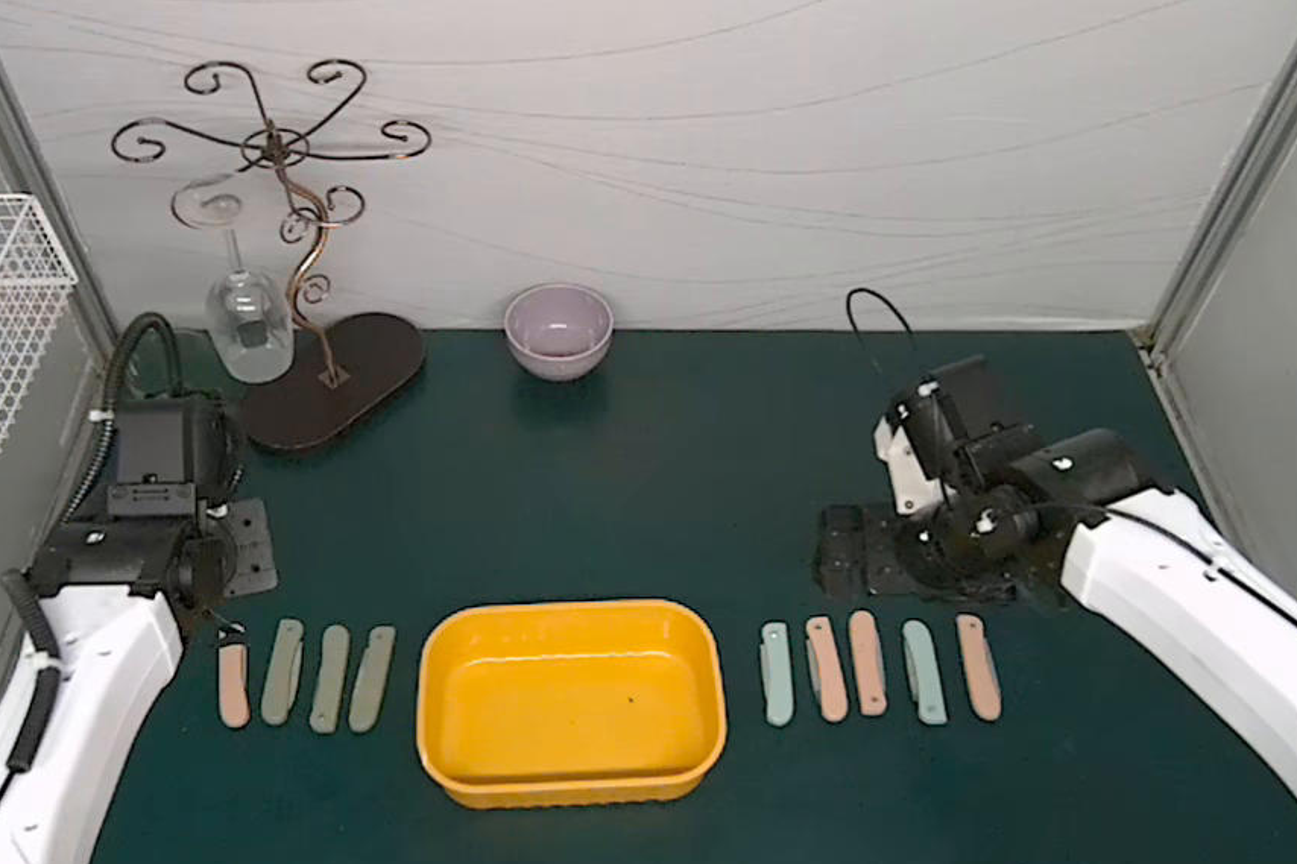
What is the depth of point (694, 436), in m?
1.245
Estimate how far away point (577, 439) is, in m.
1.210
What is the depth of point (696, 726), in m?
0.937
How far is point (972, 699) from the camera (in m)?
0.959
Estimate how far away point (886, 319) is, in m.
0.689
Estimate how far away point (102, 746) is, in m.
0.498
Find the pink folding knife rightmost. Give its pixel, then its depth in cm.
(870, 673), 97.3 cm
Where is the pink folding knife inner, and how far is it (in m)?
(829, 674), 0.969 m
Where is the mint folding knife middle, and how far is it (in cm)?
(927, 688), 96.5 cm
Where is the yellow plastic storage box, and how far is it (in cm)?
(524, 703), 96.0 cm
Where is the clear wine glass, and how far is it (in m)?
(254, 333), 0.946 m
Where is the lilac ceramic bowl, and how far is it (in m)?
(558, 331), 1.205 m
